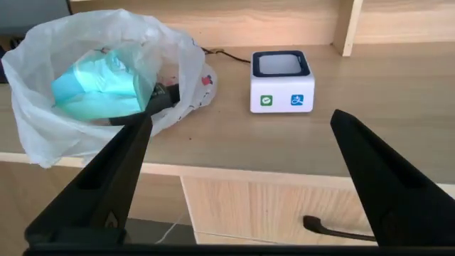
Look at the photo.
To set a cup down as far from the bag at pixel x=55, y=136 as possible, which side of the image should it go on, right or left?
[1] right [2] left

[1]

Turning the camera which way, right or left, would succeed in moving the bag at pixel x=55, y=136 toward the centre of the frame?
[1] left [2] right

[1]

